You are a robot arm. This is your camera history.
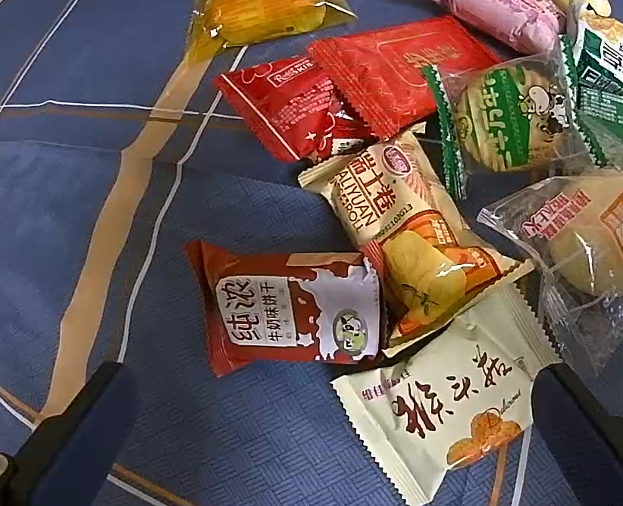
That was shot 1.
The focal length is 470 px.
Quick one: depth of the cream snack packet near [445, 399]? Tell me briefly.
Around 17.1 centimeters.
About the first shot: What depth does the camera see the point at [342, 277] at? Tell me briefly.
It's about 17.7 centimeters away.
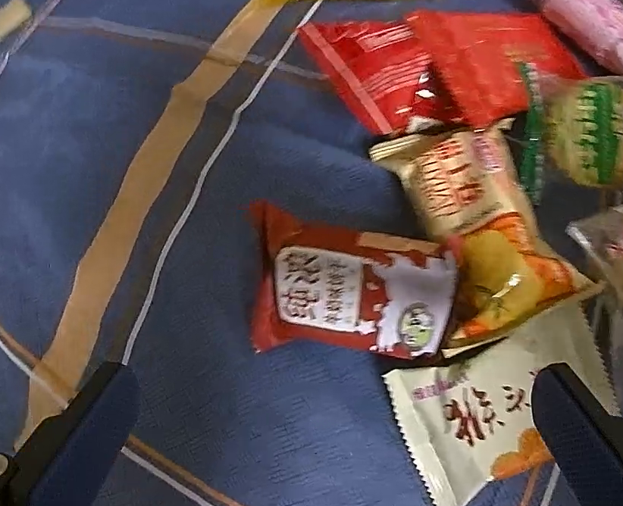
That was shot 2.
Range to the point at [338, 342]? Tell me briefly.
Looks like 18.1 centimeters.
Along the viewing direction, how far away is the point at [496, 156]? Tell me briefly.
17.5 centimeters, roughly.
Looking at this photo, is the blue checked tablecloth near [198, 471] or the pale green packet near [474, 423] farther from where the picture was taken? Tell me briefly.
The blue checked tablecloth is farther.
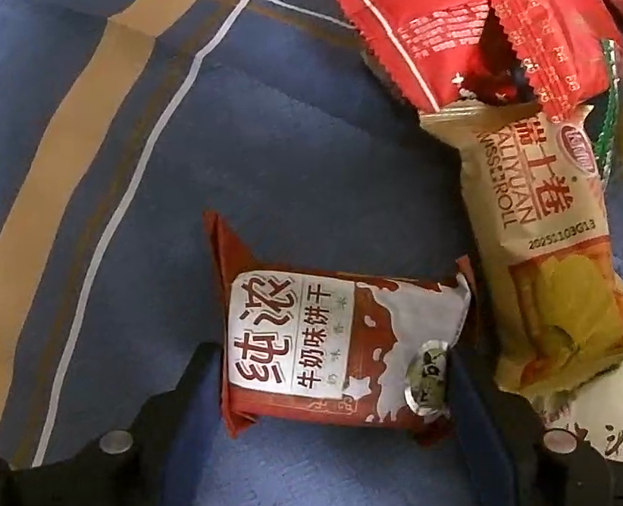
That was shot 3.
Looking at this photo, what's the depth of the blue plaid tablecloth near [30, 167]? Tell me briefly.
Its depth is about 15.1 centimeters.
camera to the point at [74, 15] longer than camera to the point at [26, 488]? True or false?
true
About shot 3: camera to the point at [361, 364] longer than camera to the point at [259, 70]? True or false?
false
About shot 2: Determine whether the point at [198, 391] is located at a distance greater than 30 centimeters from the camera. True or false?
false
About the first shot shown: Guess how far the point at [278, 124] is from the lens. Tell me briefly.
It's roughly 20.1 centimeters from the lens.
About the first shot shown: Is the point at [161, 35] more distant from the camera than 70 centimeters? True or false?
false
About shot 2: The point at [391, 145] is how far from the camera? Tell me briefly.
That's 20.7 centimeters.
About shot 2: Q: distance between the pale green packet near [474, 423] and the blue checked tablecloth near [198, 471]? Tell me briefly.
Somewhere around 11.8 centimeters.
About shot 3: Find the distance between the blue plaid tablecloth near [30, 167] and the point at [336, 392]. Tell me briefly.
Somewhere around 13.7 centimeters.
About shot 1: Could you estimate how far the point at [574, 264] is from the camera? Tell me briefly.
15.6 centimeters.
